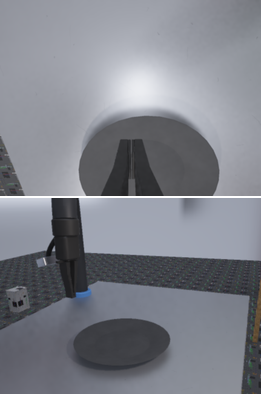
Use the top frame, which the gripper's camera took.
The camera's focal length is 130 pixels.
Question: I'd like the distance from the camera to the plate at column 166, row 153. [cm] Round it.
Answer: It's 24 centimeters away.

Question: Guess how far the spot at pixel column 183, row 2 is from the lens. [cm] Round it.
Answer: I'd estimate 18 centimeters.

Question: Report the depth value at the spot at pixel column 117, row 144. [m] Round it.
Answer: It's roughly 0.24 meters from the lens.

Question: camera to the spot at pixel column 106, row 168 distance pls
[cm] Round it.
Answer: 26 centimeters, roughly.

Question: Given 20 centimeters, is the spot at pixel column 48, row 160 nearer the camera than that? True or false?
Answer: False

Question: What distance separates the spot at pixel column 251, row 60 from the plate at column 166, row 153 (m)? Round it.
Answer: The distance is about 0.21 meters.

